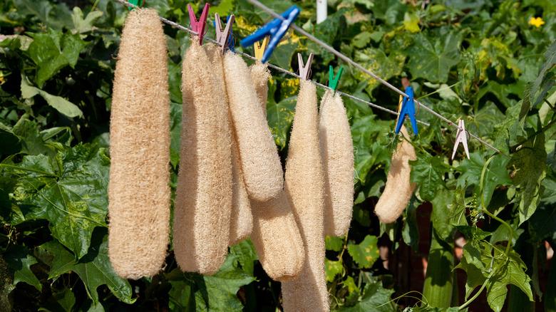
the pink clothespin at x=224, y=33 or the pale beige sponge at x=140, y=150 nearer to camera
The pale beige sponge, by the look of it.

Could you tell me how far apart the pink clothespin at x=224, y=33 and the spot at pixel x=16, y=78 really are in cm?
The distance is about 86 centimetres.

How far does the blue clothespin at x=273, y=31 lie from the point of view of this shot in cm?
I'd say 90 centimetres.

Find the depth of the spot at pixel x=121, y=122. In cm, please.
Roughly 81 centimetres.

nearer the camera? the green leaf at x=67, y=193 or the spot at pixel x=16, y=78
It's the green leaf at x=67, y=193.

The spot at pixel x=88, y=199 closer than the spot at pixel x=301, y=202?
No.

